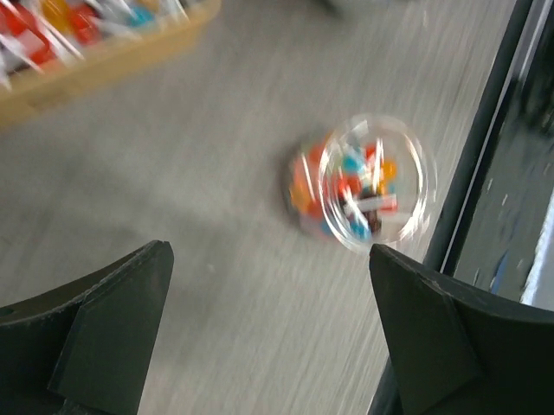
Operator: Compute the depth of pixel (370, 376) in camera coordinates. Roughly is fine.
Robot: 11 in.
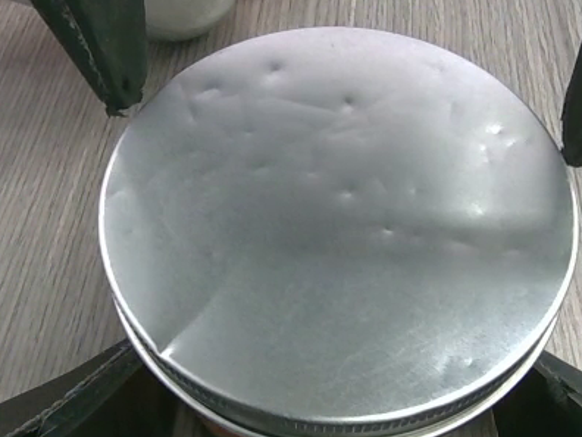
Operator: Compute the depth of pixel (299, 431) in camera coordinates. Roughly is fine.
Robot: 3 in.
